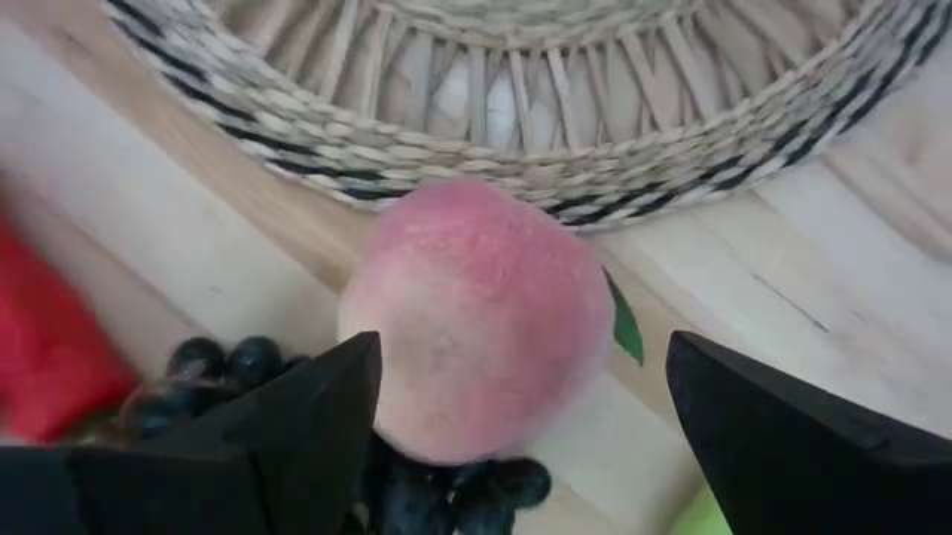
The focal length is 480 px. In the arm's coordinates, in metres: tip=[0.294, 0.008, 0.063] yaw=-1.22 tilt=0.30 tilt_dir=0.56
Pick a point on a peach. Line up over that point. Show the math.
Peach: pixel (476, 321)
Spot straight below the gripper: (524, 337)
Error right in the image ≈ -0.012 m
Error up in the image ≈ 0.004 m
Image right, in the arm's axes = (cos(yaw), sin(yaw)) = (cos(-1.22), sin(-1.22)) = (0.344, -0.939)
Image up, in the arm's axes = (-sin(yaw), cos(yaw)) = (0.939, 0.344)
Move = error right * image right + error up * image up = -0.012 * (0.344, -0.939) + 0.004 * (0.939, 0.344) = (0.000, 0.013) m
Goal = tip + move = (0.294, 0.008) + (0.000, 0.013) = (0.294, 0.021) m
Length of the move = sqrt(0.000^2 + 0.013^2) = 0.013 m
Lined up before the move (within 0.02 m)? 0.013 < 0.02, so yes
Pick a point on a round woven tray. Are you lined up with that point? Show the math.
Round woven tray: pixel (597, 89)
Spot straight below the gripper: (524, 337)
Error right in the image ≈ 0.026 m
Error up in the image ≈ 0.077 m
Image right, in the arm's axes = (cos(yaw), sin(yaw)) = (cos(-1.22), sin(-1.22)) = (0.344, -0.939)
Image up, in the arm's axes = (-sin(yaw), cos(yaw)) = (0.939, 0.344)
Move = error right * image right + error up * image up = 0.026 * (0.344, -0.939) + 0.077 * (0.939, 0.344) = (0.081, 0.002) m
Goal = tip + move = (0.294, 0.008) + (0.081, 0.002) = (0.375, 0.010) m
Length of the move = sqrt(0.081^2 + 0.002^2) = 0.081 m
Lined up (within 0.02 m)? 0.081 >= 0.02, so no
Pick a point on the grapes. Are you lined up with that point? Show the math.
Grapes: pixel (258, 358)
Spot straight below the gripper: (524, 337)
Error right in the image ≈ -0.087 m
Error up in the image ≈ -0.015 m
Image right, in the arm's axes = (cos(yaw), sin(yaw)) = (cos(-1.22), sin(-1.22)) = (0.344, -0.939)
Image up, in the arm's axes = (-sin(yaw), cos(yaw)) = (0.939, 0.344)
Move = error right * image right + error up * image up = -0.087 * (0.344, -0.939) + (-0.015) * (0.939, 0.344) = (-0.044, 0.077) m
Goal = tip + move = (0.294, 0.008) + (-0.044, 0.077) = (0.250, 0.085) m
Length of the move = sqrt((-0.044)^2 + 0.077^2) = 0.089 m
Lined up (within 0.02 m)? 0.089 >= 0.02, so no
